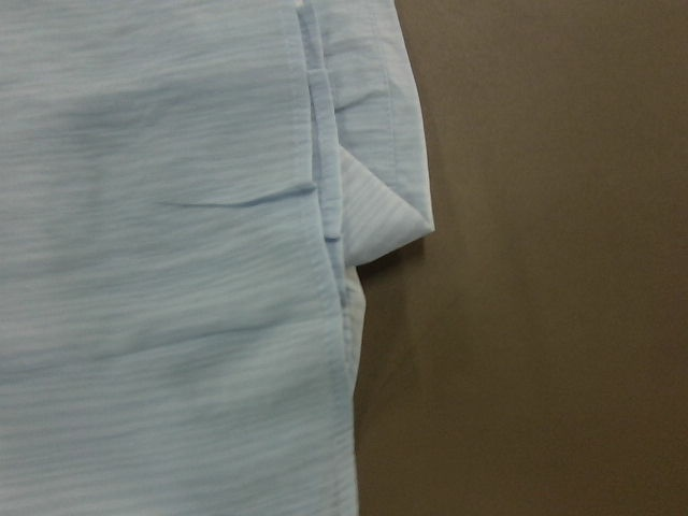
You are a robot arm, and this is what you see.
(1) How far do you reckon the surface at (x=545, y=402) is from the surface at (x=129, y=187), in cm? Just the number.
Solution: 19.6
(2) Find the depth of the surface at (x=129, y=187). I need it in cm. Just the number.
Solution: 21.5
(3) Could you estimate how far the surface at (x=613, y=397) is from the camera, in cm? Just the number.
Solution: 20.0
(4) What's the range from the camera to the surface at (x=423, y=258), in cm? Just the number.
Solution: 21.1
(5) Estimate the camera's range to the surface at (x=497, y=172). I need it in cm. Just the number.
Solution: 21.5
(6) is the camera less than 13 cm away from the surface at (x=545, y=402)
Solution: No
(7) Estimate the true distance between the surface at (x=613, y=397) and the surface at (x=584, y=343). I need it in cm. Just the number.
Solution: 2.4
